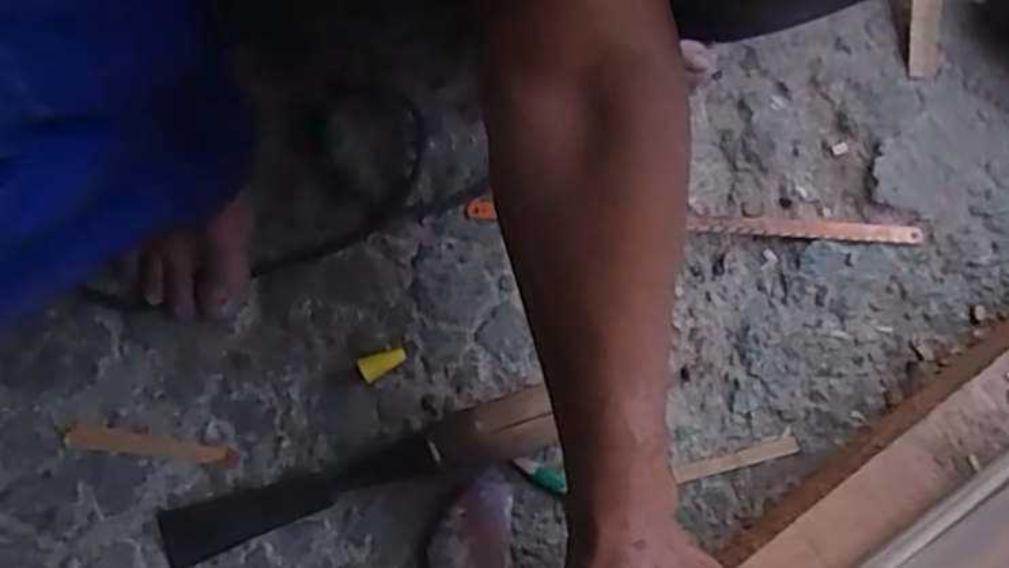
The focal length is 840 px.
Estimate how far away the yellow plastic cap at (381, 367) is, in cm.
57.1
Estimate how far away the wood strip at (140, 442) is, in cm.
57.2
